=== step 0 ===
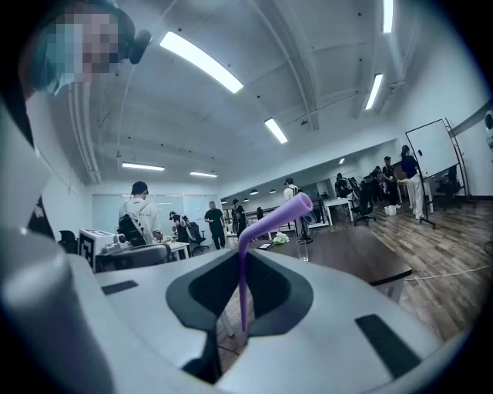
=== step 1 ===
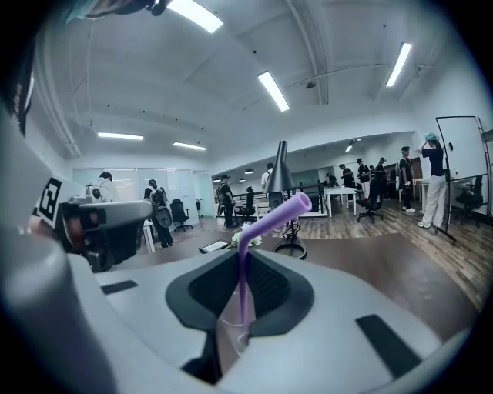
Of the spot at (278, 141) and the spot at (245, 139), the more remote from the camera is the spot at (245, 139).
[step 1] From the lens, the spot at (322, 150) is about 15 ft away.
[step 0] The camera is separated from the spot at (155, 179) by 13 ft.
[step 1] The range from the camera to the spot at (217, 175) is 19 ft.
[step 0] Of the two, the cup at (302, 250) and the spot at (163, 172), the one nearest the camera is the cup at (302, 250).
